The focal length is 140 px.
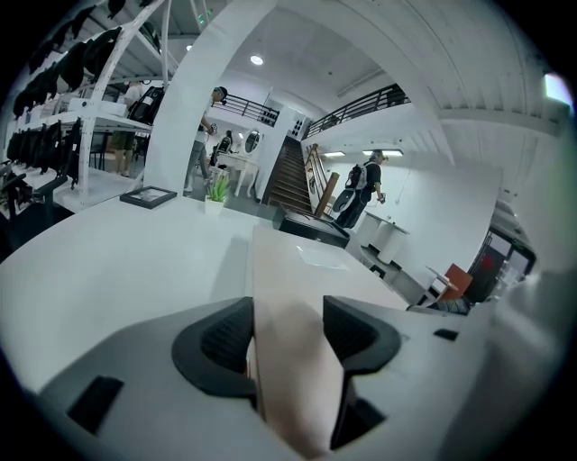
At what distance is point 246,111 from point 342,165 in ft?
15.301

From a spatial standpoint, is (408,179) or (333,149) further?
(333,149)

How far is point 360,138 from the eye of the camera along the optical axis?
3.107m

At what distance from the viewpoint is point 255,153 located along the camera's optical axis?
2.932m

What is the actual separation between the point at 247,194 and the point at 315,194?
195.1 centimetres

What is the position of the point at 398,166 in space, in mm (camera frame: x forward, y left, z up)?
(2709, -2775, 1643)

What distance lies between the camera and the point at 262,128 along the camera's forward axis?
4868 mm

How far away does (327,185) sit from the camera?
3.210 meters

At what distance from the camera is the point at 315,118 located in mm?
5248

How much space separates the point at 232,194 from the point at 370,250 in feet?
10.912

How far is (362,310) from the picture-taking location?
65 millimetres

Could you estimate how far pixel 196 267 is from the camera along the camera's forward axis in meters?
0.195

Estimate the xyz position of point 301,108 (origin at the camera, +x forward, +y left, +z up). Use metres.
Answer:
(4.928, -0.595, 5.559)

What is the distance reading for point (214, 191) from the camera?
344 mm

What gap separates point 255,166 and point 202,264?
312.0 cm

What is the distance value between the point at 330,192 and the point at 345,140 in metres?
2.092

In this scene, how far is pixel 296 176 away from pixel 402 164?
3093mm

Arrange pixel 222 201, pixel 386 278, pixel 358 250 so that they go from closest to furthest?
pixel 222 201, pixel 358 250, pixel 386 278

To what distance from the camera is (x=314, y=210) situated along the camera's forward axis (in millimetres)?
3718

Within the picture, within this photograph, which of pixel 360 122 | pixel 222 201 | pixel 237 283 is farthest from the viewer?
pixel 360 122

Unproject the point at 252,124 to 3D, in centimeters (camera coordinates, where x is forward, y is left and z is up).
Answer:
(475.0, 148.4, 444.7)

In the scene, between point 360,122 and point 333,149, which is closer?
point 360,122

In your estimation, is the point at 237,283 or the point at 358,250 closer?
the point at 237,283
